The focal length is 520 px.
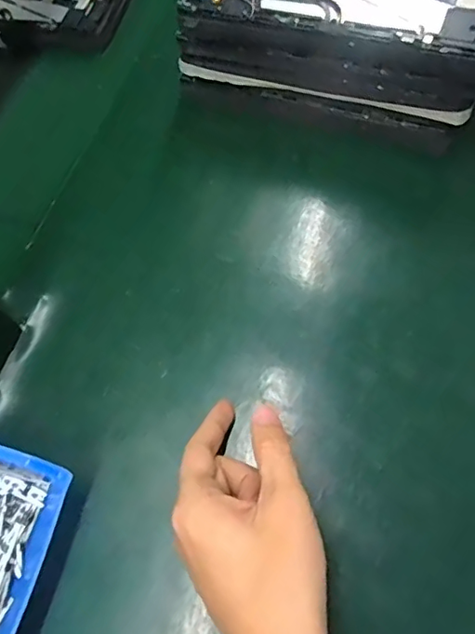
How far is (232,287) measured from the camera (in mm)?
410

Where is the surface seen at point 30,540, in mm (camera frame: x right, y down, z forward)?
(-129, 137, 331)

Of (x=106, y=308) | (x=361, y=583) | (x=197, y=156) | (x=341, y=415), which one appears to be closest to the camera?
(x=361, y=583)

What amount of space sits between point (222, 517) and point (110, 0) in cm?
53.1

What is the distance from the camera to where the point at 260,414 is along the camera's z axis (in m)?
0.324

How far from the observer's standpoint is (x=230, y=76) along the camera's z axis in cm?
44.1

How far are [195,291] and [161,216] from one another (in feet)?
0.253

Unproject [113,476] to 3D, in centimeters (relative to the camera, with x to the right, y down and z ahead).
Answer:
(-8.4, 10.5, 35.7)

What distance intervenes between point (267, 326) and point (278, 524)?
152 millimetres

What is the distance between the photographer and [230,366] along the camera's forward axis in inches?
15.05

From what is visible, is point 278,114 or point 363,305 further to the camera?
point 278,114

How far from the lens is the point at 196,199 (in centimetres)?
44.1

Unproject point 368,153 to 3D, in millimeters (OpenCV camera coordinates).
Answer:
(110, -139, 440)

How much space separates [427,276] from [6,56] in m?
0.517

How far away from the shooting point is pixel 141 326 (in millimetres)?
402

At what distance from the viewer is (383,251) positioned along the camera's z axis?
407 millimetres

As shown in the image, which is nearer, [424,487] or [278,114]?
[424,487]

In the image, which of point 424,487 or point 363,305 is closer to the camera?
point 424,487

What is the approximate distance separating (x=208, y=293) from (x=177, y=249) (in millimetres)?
49

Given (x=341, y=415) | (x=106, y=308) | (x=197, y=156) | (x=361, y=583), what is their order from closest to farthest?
(x=361, y=583), (x=341, y=415), (x=106, y=308), (x=197, y=156)

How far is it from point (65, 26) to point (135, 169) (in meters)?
0.218

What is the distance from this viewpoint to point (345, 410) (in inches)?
14.29

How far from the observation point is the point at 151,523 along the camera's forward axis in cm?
34.7
